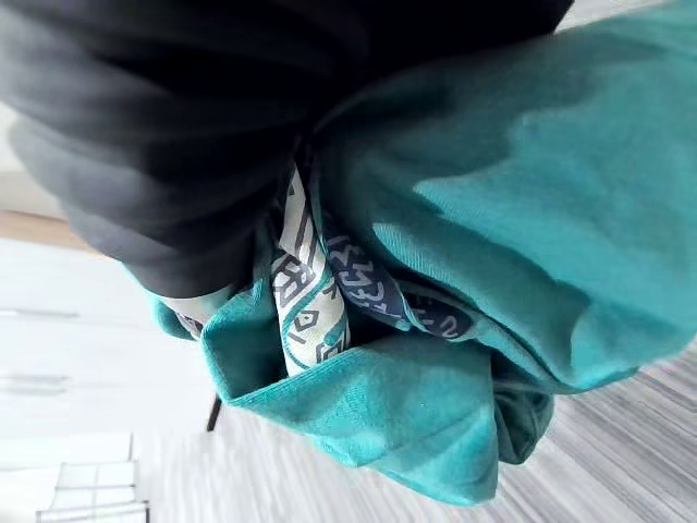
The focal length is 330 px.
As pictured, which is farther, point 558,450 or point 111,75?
point 558,450

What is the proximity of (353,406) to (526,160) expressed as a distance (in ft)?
0.211

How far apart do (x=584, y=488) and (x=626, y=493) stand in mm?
58

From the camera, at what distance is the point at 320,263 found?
0.066 meters

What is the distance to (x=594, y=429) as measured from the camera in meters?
0.508

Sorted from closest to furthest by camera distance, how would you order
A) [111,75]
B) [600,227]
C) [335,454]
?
[111,75] → [600,227] → [335,454]

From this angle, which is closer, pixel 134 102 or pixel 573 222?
pixel 134 102

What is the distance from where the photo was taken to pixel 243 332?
0.075 metres

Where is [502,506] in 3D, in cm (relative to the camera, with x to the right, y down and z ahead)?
(30.5, 43.5, 61.0)

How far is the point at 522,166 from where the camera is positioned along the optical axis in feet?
0.201

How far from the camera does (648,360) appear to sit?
0.084 meters

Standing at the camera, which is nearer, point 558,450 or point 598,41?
point 598,41

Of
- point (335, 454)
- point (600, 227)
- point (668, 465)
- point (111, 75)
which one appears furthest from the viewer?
point (668, 465)

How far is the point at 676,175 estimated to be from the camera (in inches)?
2.10

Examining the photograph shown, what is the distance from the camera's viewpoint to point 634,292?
0.063 meters

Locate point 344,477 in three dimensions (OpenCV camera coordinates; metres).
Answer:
(0.016, 0.651, 1.045)

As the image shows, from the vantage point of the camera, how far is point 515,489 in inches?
23.38

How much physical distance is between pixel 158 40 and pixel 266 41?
0.039ft

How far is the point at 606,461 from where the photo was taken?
1.611 feet

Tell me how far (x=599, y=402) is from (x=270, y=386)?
62.4cm

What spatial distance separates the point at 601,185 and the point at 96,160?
8.0 centimetres

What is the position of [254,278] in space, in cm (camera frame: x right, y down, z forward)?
(-1.7, 0.1, 6.6)
